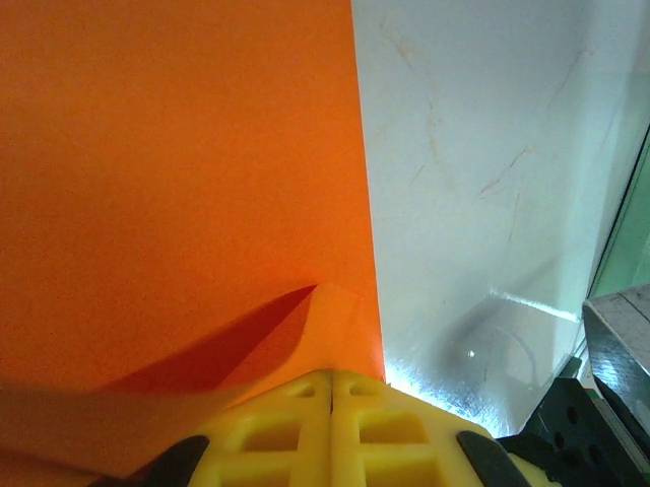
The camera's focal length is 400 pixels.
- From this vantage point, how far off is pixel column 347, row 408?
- 72 mm
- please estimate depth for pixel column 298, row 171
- 67 mm
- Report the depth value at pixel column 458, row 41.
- 93 mm
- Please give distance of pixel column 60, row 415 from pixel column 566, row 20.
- 177 mm
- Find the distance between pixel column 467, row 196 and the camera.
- 121 mm
